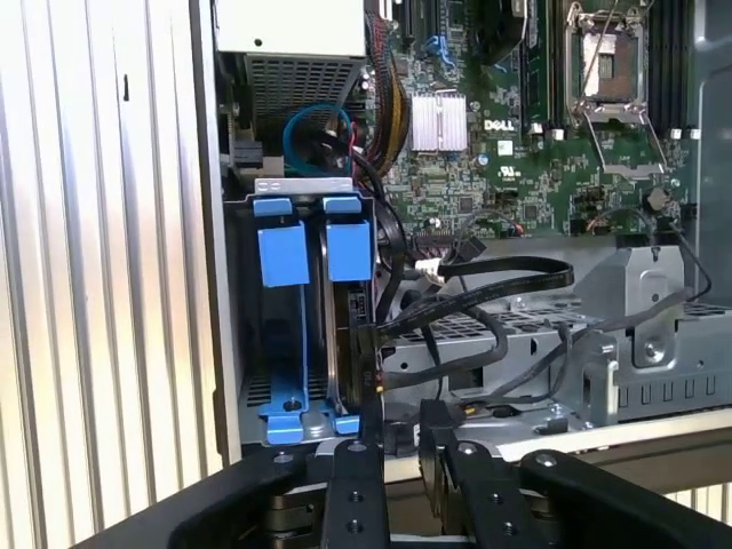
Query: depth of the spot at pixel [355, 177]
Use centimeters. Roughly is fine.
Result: Approx. 27 centimeters.
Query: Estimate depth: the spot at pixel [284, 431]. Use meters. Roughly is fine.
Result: Approx. 0.21 meters.
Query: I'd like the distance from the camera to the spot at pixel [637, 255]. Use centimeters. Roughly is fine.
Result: Approx. 31 centimeters.
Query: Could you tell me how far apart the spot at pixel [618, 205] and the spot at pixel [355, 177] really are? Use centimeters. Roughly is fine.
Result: Approx. 26 centimeters.
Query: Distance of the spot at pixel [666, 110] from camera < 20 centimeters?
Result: No.
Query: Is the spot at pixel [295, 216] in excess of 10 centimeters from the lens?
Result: Yes.
